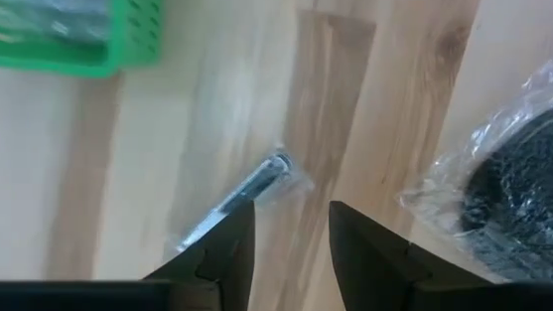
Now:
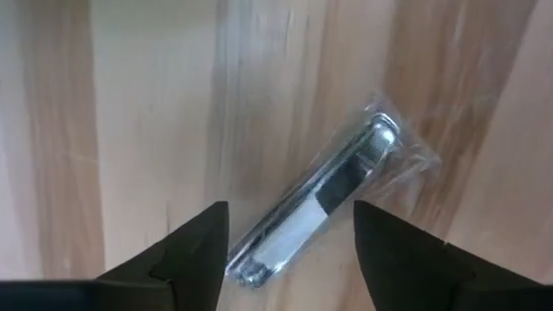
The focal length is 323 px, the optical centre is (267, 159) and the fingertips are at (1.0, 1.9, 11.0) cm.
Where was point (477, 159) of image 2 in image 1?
[335, 187]
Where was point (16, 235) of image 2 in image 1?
[38, 224]
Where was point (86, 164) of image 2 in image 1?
[101, 174]
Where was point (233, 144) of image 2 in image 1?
[195, 167]
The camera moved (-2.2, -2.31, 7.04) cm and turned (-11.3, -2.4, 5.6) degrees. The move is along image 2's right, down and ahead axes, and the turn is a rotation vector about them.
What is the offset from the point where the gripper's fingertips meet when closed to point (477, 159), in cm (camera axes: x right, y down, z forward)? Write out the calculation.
Match in image 1: (335, 187)
Lens distortion: small
Without the rotation = (335, 187) rotated by (11.3, 2.4, -5.6) degrees = (349, 116)
Shift in x = 349 − 477 = -128 px
Pixels from centre = 349 − 267 = 82 px
Depth = (focal length × move right − pixels from centre × move ahead) / shift = (323 × (-2.2) − 82 × 7.04) / (-128) = (-710.6 − 577.28) / (-128) = -1287.88 / (-128) = 10.1 cm
Right of the camera = (x − centre x) × depth / focal length = (477 − 267) × 10.1 / 323 = 6.6 cm
Down from the camera = (y − centre y) × depth / focal length = (159 − 159) × 10.1 / 323 = 0.0 cm
Offset = (right, down, depth) − fingertips = (6.6, 0.0, 10.1) − (1.0, 1.9, 11.0) = (5.6, -1.9, -0.9) cm
Between the fingers? no
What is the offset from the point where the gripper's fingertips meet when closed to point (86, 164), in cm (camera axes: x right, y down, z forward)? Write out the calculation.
Match in image 1: (101, 174)
Lens distortion: small
Without the rotation = (101, 174) rotated by (11.3, 2.4, -5.6) degrees = (116, 126)
Shift in y = 126 − 164 = -38 px
Pixels from centre = 126 − 159 = -33 px
Depth = (focal length × move down − pixels from centre × move ahead) / shift = (323 × (-2.31) − (-33) × 7.04) / (-38) = (-746.13 − (-232.32)) / (-38) = -513.81 / (-38) = 13.5 cm
Right of the camera = (x − centre x) × depth / focal length = (86 − 267) × 13.5 / 323 = -7.6 cm
Down from the camera = (y − centre y) × depth / focal length = (164 − 159) × 13.5 / 323 = 0.2 cm
Offset = (right, down, depth) − fingertips = (-7.6, 0.2, 13.5) − (1.0, 1.9, 11.0) = (-8.6, -1.7, 2.5) cm
Between the fingers? no
